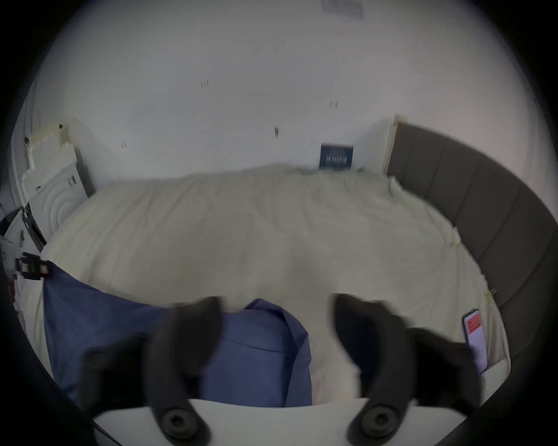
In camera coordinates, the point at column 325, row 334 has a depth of 8 inches.
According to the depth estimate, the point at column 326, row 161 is 30 inches from the camera.
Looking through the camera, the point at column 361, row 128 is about 26 inches away.
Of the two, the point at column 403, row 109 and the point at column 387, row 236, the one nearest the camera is the point at column 387, row 236.
